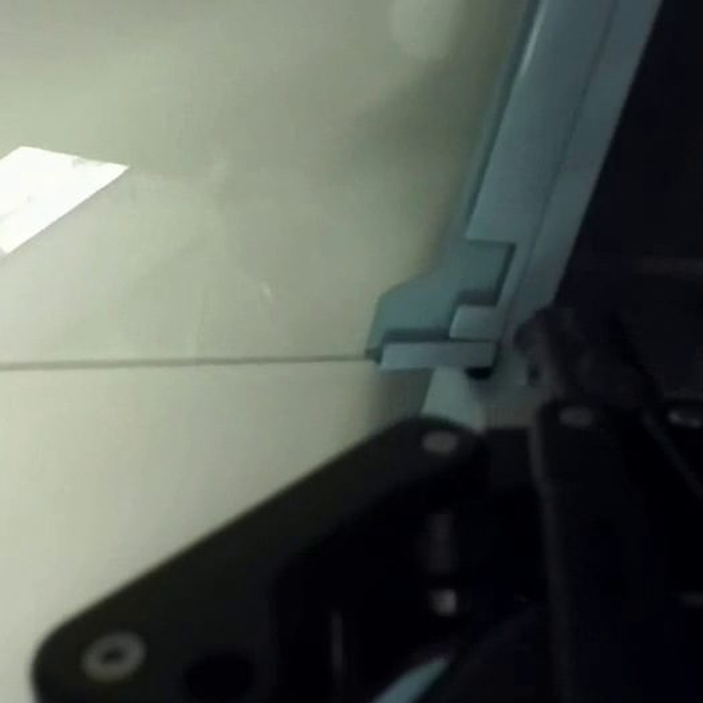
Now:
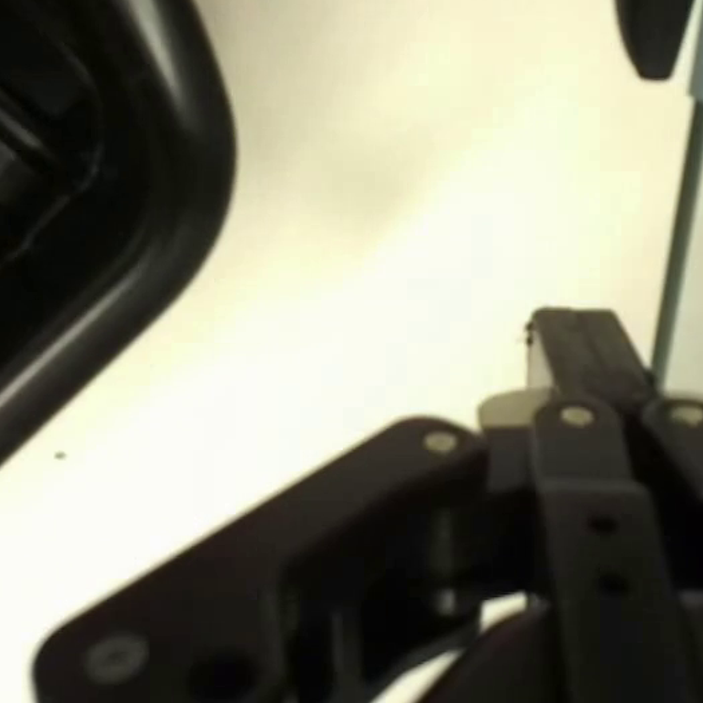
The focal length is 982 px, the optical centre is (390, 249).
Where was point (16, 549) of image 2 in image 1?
out of view
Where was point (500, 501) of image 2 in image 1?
on the gripper
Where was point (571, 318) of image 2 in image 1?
moved
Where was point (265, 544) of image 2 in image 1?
on the gripper
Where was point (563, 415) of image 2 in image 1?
on the gripper
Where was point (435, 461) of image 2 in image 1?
on the gripper
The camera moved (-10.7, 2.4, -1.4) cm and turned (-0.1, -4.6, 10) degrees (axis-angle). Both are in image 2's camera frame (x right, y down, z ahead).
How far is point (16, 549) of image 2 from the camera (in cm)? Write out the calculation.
In image 1: out of view, so can't triangulate
Depth by eye: about 20.4 cm
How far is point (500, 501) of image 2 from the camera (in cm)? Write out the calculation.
In image 1: it moves with the camera, so can't triangulate
Depth by eye: about 12.2 cm
